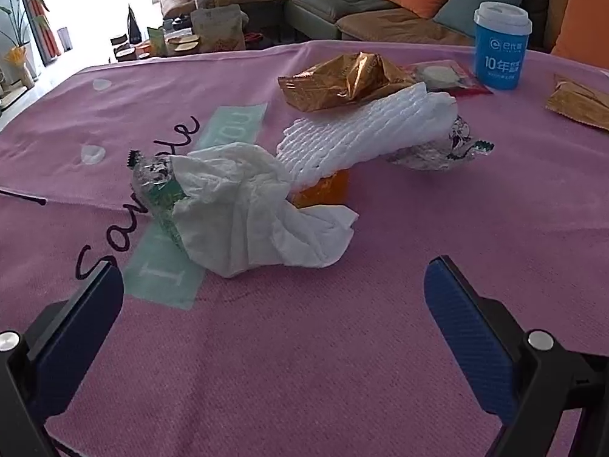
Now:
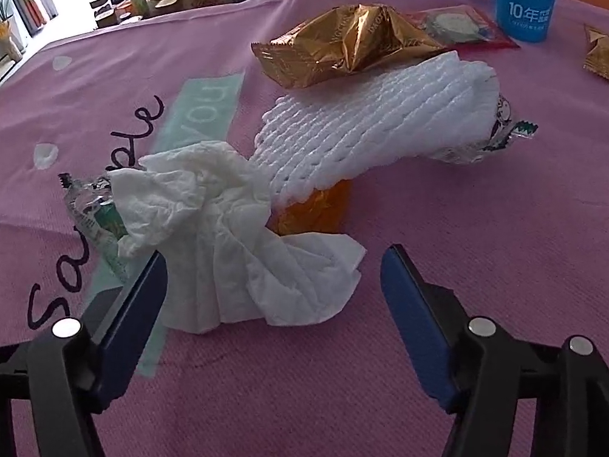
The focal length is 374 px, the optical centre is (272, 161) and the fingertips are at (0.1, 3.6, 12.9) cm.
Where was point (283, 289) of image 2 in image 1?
[297, 241]
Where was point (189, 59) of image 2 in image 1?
[220, 91]
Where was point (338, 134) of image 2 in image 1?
[339, 136]
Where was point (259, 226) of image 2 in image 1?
[281, 198]
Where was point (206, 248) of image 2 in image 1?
[242, 211]
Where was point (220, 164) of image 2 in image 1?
[254, 156]
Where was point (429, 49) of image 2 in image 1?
[408, 84]
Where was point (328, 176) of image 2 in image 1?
[331, 166]
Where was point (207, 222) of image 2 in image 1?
[244, 192]
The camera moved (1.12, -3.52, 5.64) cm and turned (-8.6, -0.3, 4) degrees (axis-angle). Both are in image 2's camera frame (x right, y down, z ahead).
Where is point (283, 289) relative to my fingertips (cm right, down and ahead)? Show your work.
In image 1: (297, 241)
Lens distortion: small
Without the rotation = (297, 241) rotated by (8.6, 0.3, -4) degrees = (302, 182)
Shift in y = 182 - 289 = -107 px
Pixels from centre = 182 - 161 = 21 px
Depth = (focal length * move down - pixels from centre * move ahead) / shift = (374 * (-3.52) - 21 * 5.64) / (-107) = (-1316.48 - 118.44) / (-107) = -1434.92 / (-107) = 13.4 cm
Right of the camera ≈ 0.4 cm
Down from the camera ≈ 4.8 cm
Offset = (right, down, depth) - fingertips = (0.4, 4.8, 13.4) - (0.1, 3.6, 12.9) = (0.3, 1.2, 0.5) cm
Is that point where the fingertips would close? maybe
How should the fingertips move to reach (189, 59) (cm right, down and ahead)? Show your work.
In image 1: (220, 91)
Lens distortion: too large to triangulate
Depth by eye ≈ 28.9 cm
Right of the camera ≈ -6.7 cm
Down from the camera ≈ -8.2 cm
Offset = (right, down, depth) - fingertips = (-6.7, -8.2, 28.9) - (0.1, 3.6, 12.9) = (-6.8, -11.8, 16.0) cm
Is that point where the fingertips would close? no
